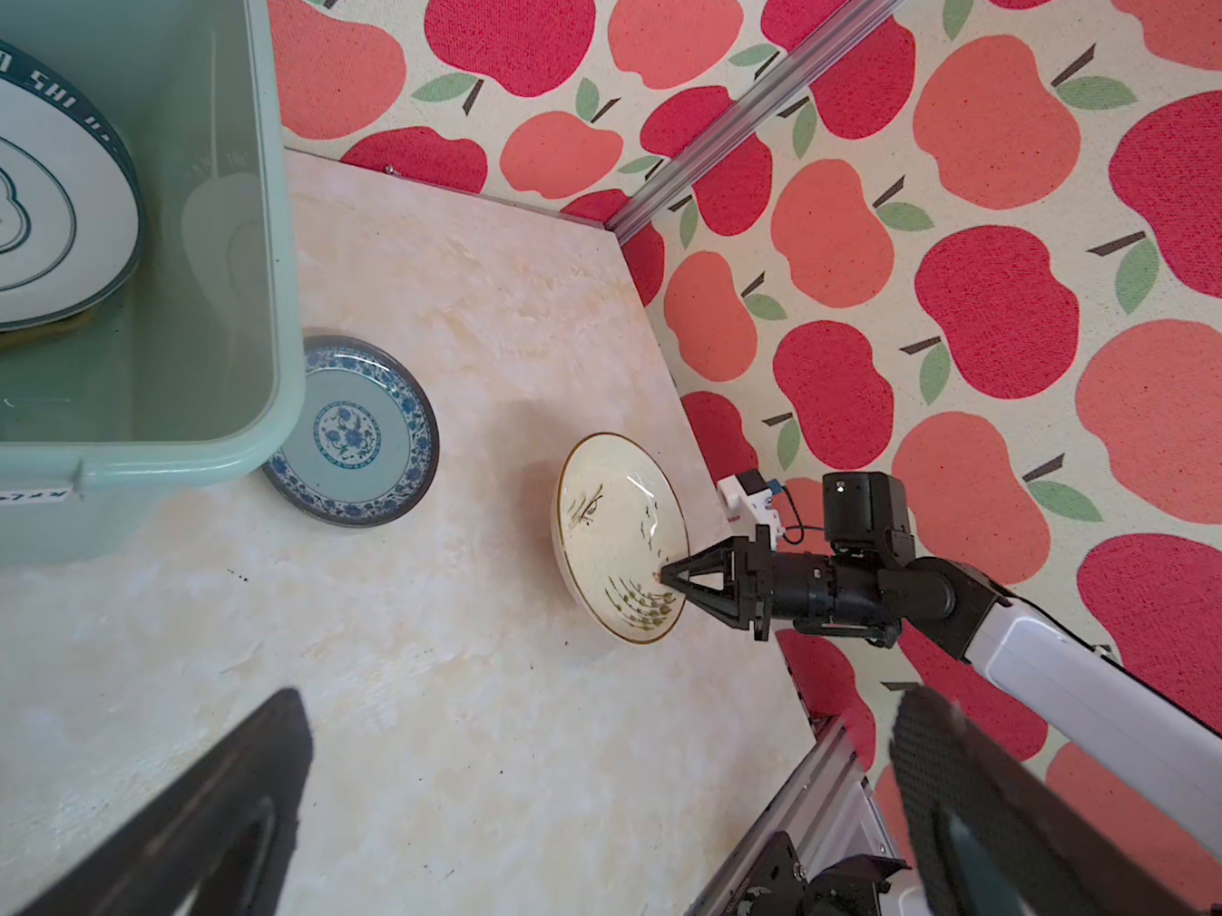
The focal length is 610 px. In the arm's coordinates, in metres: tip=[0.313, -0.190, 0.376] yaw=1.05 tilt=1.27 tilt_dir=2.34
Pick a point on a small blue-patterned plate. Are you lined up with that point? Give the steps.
Small blue-patterned plate: at (355, 463)
Where the gripper would land if lowered vertically: (106, 861)
Gap right in the image ≈ 0.064 m
Gap up in the image ≈ 0.235 m
Image right, in the arm's axes = (cos(yaw), sin(yaw)) = (cos(1.05), sin(1.05)) = (0.498, 0.867)
Image up, in the arm's axes = (-sin(yaw), cos(yaw)) = (-0.867, 0.498)
Move = gap right × image right + gap up × image up = 0.064 × (0.498, 0.867) + 0.235 × (-0.867, 0.498) = (-0.172, 0.173) m
Target = tip + move = (0.313, -0.190) + (-0.172, 0.173) = (0.141, -0.017) m
Distance to move = √((-0.172)² + 0.173²) = 0.244 m
Lined up (within 0.02 m)? 0.244 ≥ 0.02, so no
